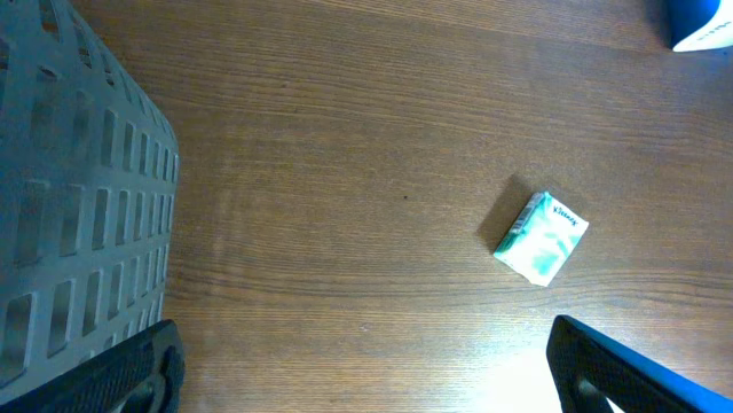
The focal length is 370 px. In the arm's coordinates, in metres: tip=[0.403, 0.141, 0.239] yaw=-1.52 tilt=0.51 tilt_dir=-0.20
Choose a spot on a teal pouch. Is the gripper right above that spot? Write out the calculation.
Teal pouch: at (538, 244)
Going straight down, the gripper lands at: (329, 254)
Error right in the picture ≈ 0.191 m
Error up in the picture ≈ 0.011 m
Picture right, in the arm's axes = (cos(yaw), sin(yaw)) = (cos(-1.52), sin(-1.52)) = (0.051, -0.999)
Picture up, in the arm's axes = (-sin(yaw), cos(yaw)) = (0.999, 0.051)
Move = error right × picture right + error up × picture up = 0.191 × (0.051, -0.999) + 0.011 × (0.999, 0.051) = (0.021, -0.190) m
Target = tip + move = (0.403, 0.141) + (0.021, -0.190) = (0.424, -0.049) m
Length of the move = √(0.021² + (-0.190)²) = 0.191 m
Lined up (within 0.02 m)? 0.191 ≥ 0.02, so no
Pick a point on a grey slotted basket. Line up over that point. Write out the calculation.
Grey slotted basket: at (89, 147)
Going straight down, the gripper lands at: (329, 254)
Error right in the picture ≈ -0.103 m
Error up in the picture ≈ 0.058 m
Picture right, in the arm's axes = (cos(yaw), sin(yaw)) = (cos(-1.52), sin(-1.52)) = (0.051, -0.999)
Picture up, in the arm's axes = (-sin(yaw), cos(yaw)) = (0.999, 0.051)
Move = error right × picture right + error up × picture up = -0.103 × (0.051, -0.999) + 0.058 × (0.999, 0.051) = (0.053, 0.106) m
Target = tip + move = (0.403, 0.141) + (0.053, 0.106) = (0.456, 0.247) m
Length of the move = √(0.053² + 0.106²) = 0.119 m
Lined up already (within 0.02 m)? 0.119 ≥ 0.02, so no
